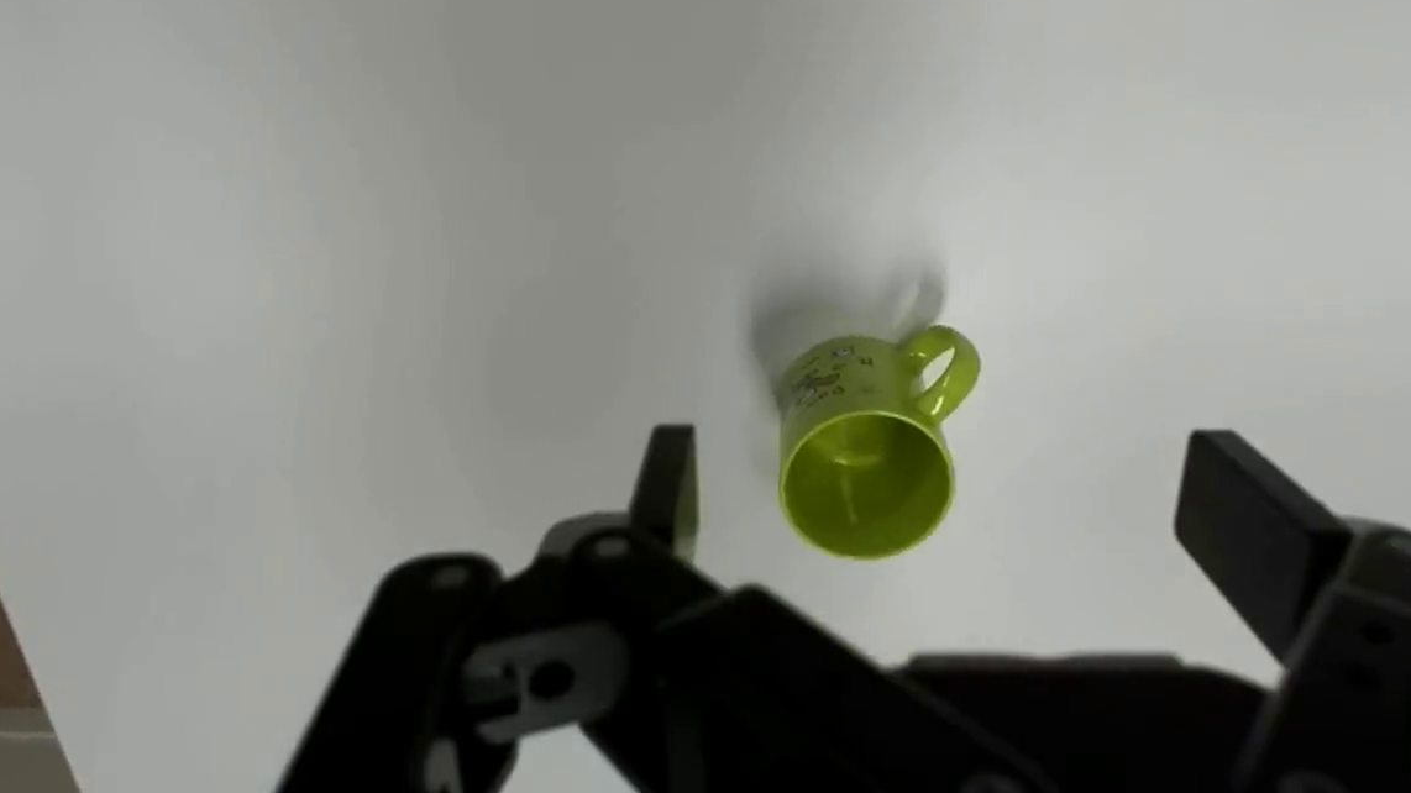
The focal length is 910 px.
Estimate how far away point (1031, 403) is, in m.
0.521
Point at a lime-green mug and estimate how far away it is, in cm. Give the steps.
Pixel: (865, 457)
Edge pixels: (876, 337), (884, 556)
Span in pixels = sqrt((884 - 876)^2 + (556 - 337)^2) = 219 px
Real span ≈ 11.5 cm
Distance from the camera = focal length * real span / span in pixels = 910 * 11.5 / 219 = 47.8 cm
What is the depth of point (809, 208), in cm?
47.5
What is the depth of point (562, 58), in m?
0.446
